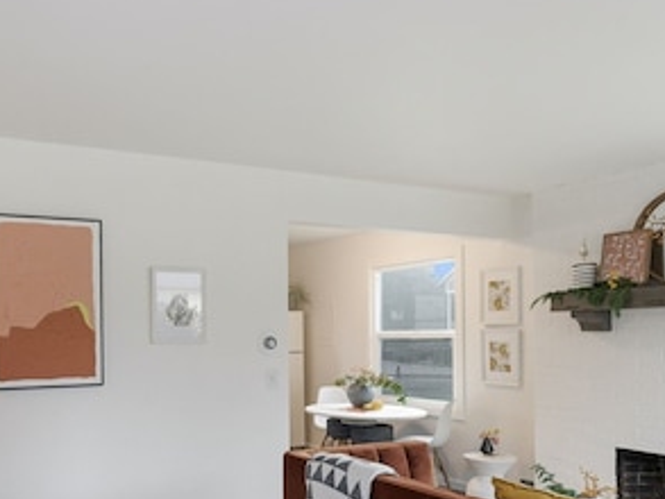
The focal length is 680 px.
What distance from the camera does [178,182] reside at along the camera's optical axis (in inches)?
163

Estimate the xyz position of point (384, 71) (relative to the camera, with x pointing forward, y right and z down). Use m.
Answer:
(3.06, 0.19, -0.73)

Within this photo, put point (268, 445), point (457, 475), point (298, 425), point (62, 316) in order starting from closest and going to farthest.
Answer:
point (62, 316) < point (268, 445) < point (457, 475) < point (298, 425)

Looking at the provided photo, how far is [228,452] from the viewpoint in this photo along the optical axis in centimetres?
415

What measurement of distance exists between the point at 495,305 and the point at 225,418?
9.10ft

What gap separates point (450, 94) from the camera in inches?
134

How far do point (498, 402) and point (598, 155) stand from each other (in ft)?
7.29

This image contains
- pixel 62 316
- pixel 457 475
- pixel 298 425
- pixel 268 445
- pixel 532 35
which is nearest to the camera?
pixel 532 35

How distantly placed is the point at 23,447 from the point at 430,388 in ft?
13.6

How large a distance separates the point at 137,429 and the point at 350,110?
6.99 feet

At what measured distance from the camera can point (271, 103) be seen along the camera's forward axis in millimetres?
3323

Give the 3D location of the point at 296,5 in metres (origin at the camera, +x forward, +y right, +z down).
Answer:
(2.42, -0.14, -0.81)

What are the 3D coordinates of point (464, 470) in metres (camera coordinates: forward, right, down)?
(6.01, 1.11, 1.94)

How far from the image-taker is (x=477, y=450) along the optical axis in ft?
19.5

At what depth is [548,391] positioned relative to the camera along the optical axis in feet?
18.1

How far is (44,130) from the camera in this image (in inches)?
136

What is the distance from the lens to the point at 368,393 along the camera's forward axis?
18.6 feet

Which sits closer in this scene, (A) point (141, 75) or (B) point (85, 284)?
(A) point (141, 75)

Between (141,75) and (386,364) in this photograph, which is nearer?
(141,75)

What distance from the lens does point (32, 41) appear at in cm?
249

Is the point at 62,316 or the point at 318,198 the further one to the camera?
the point at 318,198

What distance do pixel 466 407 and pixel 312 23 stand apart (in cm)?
440

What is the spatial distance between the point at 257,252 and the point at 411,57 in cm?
185
